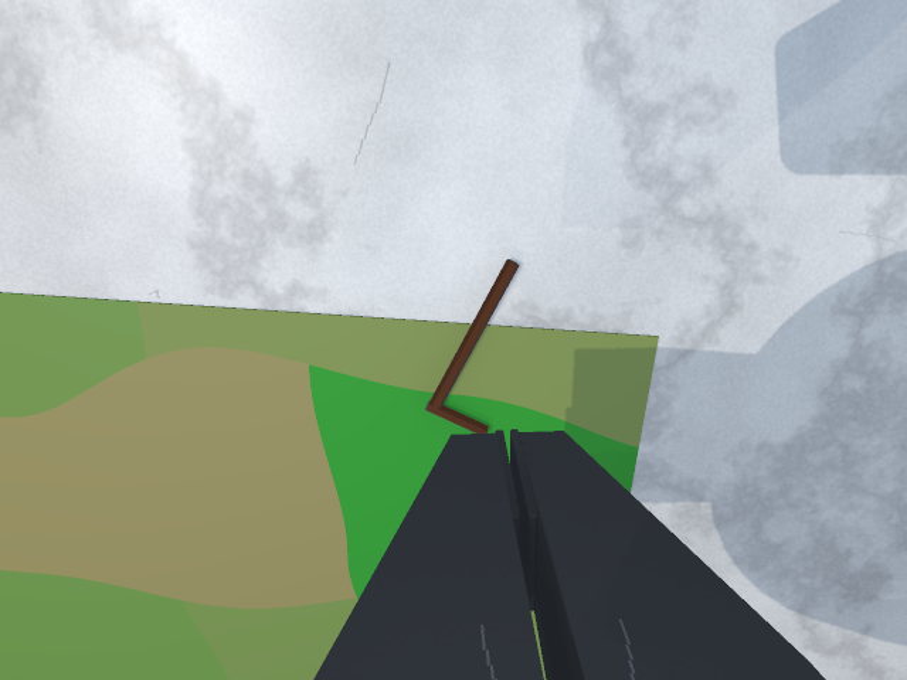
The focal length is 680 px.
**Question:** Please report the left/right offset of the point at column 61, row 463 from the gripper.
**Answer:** Estimate: 10.6 centimeters left.

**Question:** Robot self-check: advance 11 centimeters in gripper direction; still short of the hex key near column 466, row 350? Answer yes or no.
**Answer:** no

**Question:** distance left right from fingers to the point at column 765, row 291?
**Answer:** From here, 6.3 centimeters right.

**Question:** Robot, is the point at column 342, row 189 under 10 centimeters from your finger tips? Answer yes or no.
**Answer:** yes

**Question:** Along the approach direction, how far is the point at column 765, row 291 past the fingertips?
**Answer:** Around 4.9 centimeters forward.

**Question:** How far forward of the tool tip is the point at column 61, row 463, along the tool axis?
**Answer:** Roughly 5.5 centimeters ahead of the tips.

